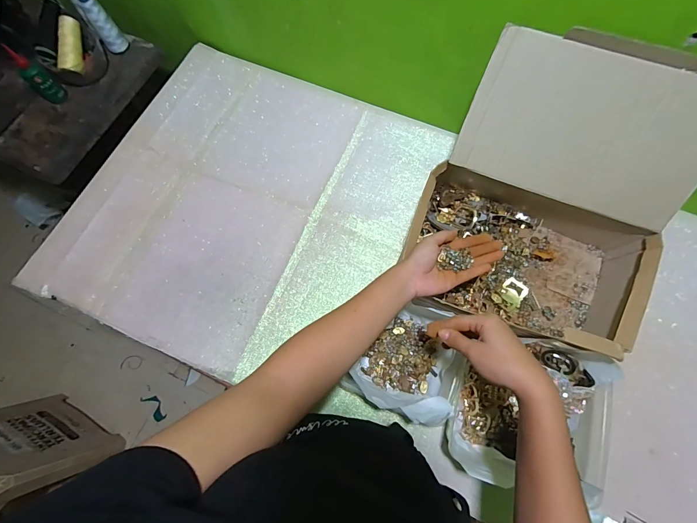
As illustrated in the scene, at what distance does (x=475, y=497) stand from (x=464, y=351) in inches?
10.61

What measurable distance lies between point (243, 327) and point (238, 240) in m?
0.16

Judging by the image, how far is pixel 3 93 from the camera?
696 millimetres

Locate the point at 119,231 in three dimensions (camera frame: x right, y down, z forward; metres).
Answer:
(-0.428, -0.056, 0.602)

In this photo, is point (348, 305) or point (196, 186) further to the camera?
point (196, 186)

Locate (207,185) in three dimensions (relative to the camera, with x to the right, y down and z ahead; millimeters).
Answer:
(-279, -149, 640)

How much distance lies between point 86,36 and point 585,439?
1.21m

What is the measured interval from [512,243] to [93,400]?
1.59m

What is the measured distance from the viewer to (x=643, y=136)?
45.5 centimetres

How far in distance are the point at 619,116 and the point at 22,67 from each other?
1068 mm

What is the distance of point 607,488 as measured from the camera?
0.49 meters

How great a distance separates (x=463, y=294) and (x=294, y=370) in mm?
299

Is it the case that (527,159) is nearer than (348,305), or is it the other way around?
(348,305)

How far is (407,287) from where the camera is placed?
42.2 centimetres

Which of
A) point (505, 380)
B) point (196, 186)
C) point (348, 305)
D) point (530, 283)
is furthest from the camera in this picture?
point (196, 186)

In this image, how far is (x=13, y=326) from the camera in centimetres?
125.7

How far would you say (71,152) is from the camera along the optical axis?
672mm

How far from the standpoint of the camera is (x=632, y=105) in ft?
1.47

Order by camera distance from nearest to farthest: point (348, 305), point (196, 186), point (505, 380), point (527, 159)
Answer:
point (505, 380) → point (348, 305) → point (527, 159) → point (196, 186)

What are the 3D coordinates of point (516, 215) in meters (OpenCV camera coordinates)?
(0.296, -0.080, 0.584)

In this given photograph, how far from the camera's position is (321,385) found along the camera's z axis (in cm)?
35.1

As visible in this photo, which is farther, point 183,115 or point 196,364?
point 183,115

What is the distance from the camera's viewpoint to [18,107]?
689 mm
